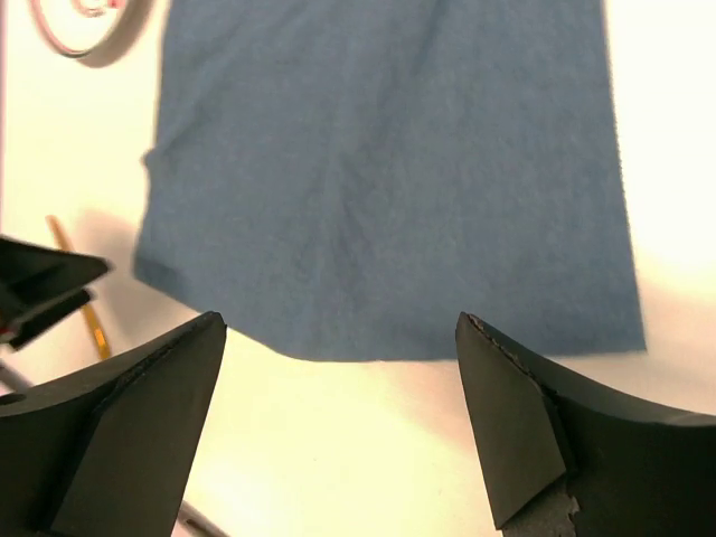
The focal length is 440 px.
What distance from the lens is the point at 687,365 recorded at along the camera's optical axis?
0.803 ft

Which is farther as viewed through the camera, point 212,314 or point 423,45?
point 423,45

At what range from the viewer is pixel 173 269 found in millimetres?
443

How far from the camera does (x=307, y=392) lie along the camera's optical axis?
37.6cm

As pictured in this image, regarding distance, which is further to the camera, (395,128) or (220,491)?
(220,491)

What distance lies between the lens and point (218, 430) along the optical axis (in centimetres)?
43.5

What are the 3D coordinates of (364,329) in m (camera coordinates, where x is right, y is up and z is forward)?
(0.004, -0.042, 0.343)

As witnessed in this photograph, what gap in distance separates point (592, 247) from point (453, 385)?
130 mm

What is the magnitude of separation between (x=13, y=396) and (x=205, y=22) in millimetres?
408

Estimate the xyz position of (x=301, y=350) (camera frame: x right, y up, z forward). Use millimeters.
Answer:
(-49, -64, 375)

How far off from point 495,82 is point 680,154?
0.114 meters

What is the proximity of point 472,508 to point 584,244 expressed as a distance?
0.202m

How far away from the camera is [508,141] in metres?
0.278

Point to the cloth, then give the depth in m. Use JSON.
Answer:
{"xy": [380, 168], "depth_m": 0.322}

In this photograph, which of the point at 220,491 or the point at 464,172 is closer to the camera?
the point at 464,172

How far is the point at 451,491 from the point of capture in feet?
1.054

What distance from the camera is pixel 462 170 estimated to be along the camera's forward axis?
0.294 metres

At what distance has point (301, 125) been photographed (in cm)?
35.3
